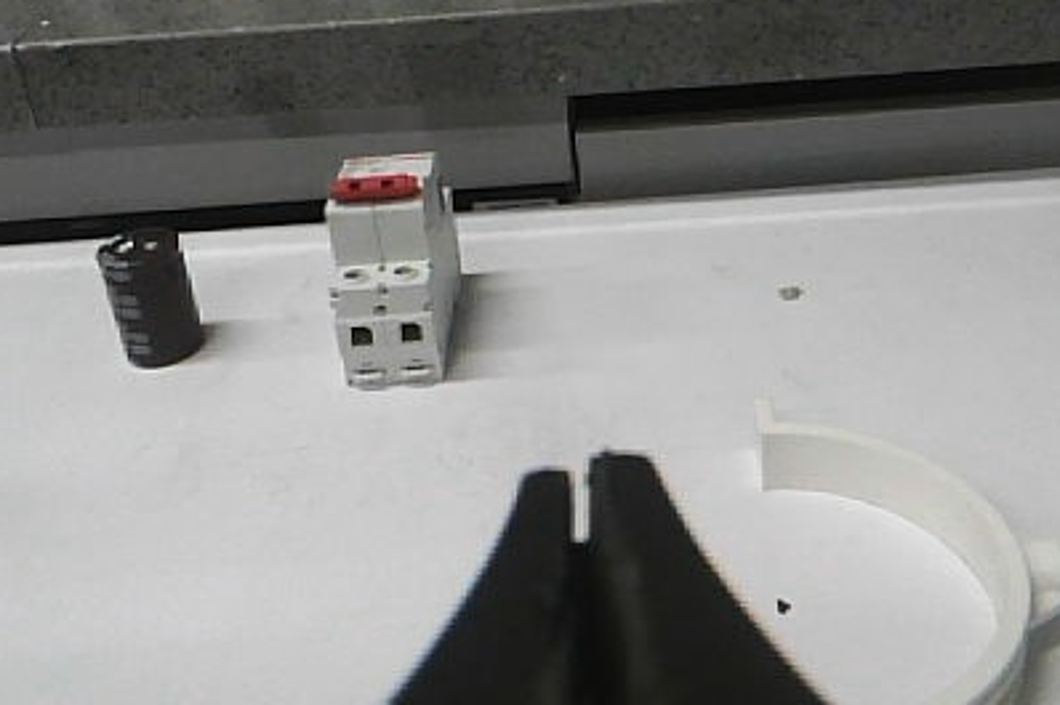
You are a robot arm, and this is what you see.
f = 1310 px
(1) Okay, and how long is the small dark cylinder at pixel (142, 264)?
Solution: 2.0 inches or so.
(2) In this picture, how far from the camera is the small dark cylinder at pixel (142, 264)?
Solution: The depth is 18.9 inches.
